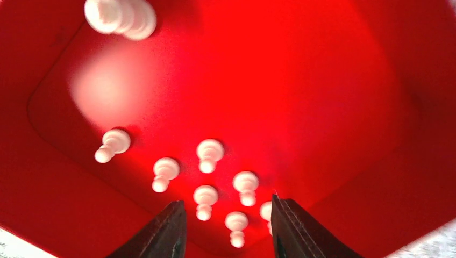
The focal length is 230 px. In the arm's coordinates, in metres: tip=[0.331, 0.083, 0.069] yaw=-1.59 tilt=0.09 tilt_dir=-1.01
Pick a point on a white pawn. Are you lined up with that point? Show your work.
White pawn: at (116, 140)
Where the gripper would land: (227, 149)
Gap right in the picture ≈ -0.066 m
Gap up in the picture ≈ 0.012 m
Picture right, in the arm's axes = (cos(yaw), sin(yaw)) = (cos(-1.59), sin(-1.59)) = (-0.019, -1.000)
Picture up, in the arm's axes = (-sin(yaw), cos(yaw)) = (1.000, -0.019)
Move = gap right × picture right + gap up × picture up = -0.066 × (-0.019, -1.000) + 0.012 × (1.000, -0.019) = (0.013, 0.066) m
Goal = tip + move = (0.331, 0.083) + (0.013, 0.066) = (0.344, 0.149) m
Distance to move = √(0.013² + 0.066²) = 0.067 m
Lined up (within 0.02 m)? 0.067 ≥ 0.02, so no
